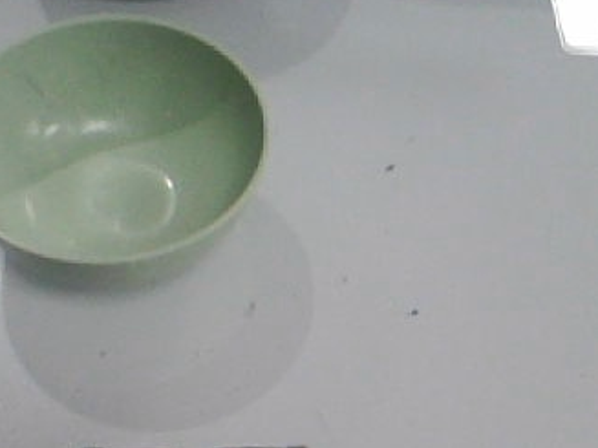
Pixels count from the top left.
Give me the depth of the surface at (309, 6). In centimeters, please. approx. 51.2 cm
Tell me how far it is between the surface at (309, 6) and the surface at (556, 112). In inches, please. approx. 5.6 in
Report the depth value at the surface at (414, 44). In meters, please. approx. 0.502 m
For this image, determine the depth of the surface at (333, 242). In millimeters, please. approx. 419 mm
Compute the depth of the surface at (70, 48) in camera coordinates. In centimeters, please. approx. 41.3 cm
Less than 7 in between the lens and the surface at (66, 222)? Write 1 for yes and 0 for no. 0
